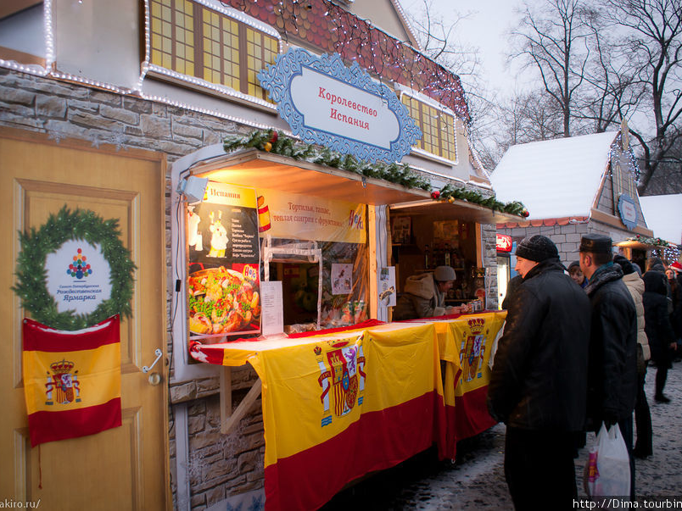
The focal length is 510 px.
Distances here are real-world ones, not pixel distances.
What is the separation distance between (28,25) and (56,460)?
2.81 m

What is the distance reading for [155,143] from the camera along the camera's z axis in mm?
3797

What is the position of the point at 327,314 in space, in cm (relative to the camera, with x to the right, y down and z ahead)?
(-14, 62, 535)

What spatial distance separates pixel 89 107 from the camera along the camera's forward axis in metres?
3.44

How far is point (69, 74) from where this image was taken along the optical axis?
131 inches

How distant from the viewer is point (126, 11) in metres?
3.70

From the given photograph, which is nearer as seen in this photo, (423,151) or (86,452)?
(86,452)

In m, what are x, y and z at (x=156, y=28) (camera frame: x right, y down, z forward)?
(-1.41, -1.73, 3.86)

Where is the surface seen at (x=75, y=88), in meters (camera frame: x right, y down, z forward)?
(-1.77, -1.12, 3.37)

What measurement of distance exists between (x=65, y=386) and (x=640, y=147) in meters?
32.3

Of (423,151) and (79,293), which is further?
(423,151)

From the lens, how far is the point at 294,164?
3.62m

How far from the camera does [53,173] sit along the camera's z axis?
3.24m

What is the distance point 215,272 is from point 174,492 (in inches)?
66.0

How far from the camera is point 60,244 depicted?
10.7 feet

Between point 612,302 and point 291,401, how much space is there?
2.31 m

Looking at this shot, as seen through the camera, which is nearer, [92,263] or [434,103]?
[92,263]

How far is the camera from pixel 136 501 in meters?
3.59

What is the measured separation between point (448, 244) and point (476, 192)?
2.90 metres

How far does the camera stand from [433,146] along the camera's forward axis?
7174 mm

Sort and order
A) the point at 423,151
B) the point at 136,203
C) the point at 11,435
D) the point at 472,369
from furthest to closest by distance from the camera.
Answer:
1. the point at 423,151
2. the point at 472,369
3. the point at 136,203
4. the point at 11,435

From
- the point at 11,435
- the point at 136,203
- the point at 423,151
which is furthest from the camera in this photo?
the point at 423,151

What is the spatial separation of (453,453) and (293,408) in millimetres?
2307
